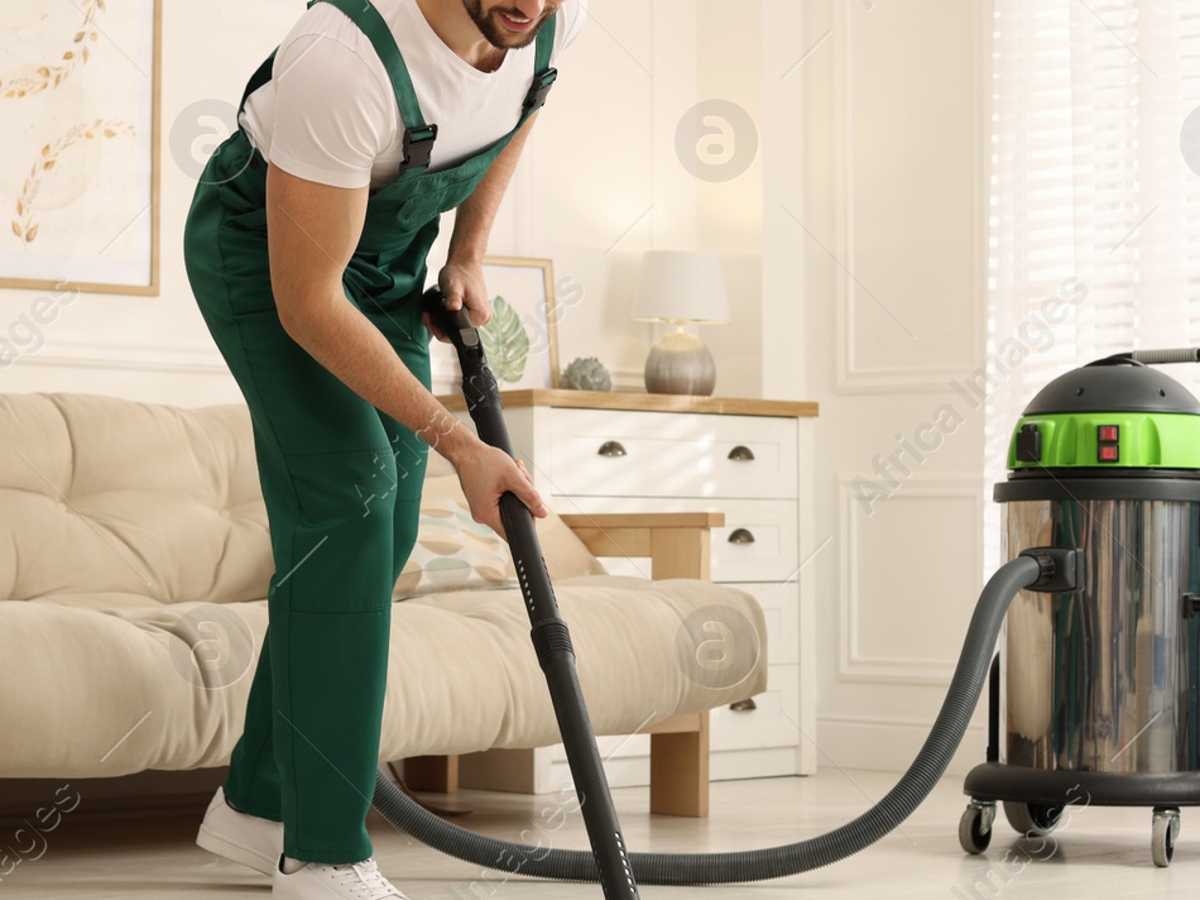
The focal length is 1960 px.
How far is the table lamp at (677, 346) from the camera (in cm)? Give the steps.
Opposite edges: (681, 251), (681, 395)
Real span ≈ 33.7 cm
Apparent span = 395 - 251 = 144 px
Depth = focal length · real span / apparent span = 1960 · 33.7 / 144 = 458.7 cm
